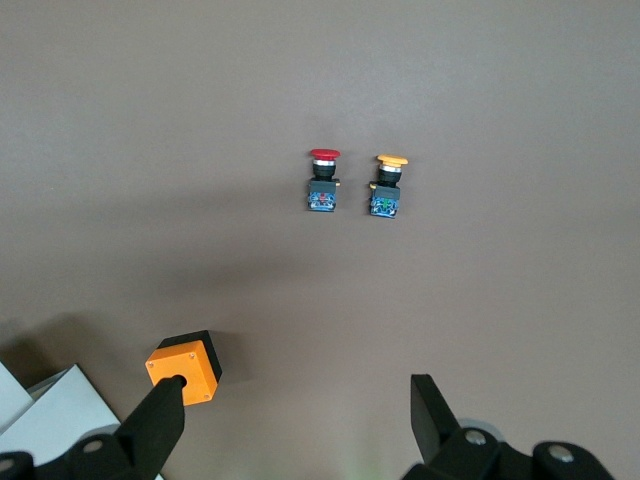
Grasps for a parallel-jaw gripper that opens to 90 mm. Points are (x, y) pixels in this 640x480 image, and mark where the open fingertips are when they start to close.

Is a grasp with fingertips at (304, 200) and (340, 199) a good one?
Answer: Yes

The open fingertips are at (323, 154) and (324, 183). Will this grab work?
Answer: No

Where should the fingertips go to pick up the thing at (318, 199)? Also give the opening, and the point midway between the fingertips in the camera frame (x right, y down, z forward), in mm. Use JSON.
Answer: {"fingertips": [[302, 179], [346, 182]], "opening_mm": 58, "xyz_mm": [3, -80, 510]}

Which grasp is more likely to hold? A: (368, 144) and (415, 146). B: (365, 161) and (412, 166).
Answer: B

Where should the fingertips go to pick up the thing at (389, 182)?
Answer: [[361, 182], [404, 188]]

